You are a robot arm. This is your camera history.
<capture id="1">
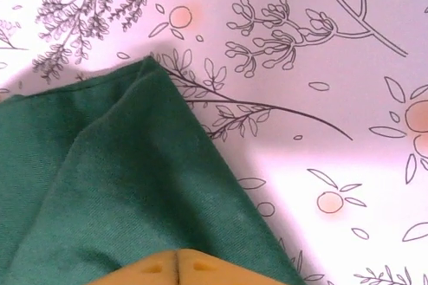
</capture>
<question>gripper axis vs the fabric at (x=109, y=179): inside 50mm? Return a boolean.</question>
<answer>true</answer>
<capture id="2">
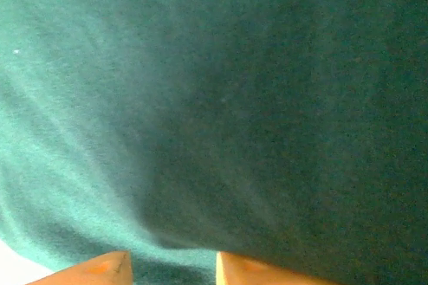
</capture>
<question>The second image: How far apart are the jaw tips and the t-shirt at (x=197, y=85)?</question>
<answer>About 50mm straight-line.</answer>
